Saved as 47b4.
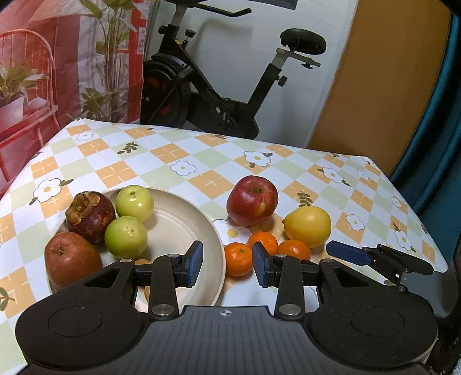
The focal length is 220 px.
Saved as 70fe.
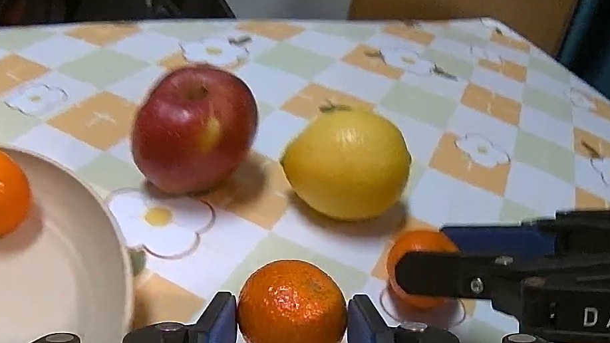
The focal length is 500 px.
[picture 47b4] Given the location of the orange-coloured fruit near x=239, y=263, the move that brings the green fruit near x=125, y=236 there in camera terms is 11 centimetres to the right, 3 centimetres down and 3 centimetres forward.
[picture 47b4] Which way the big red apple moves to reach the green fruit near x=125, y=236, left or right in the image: left.
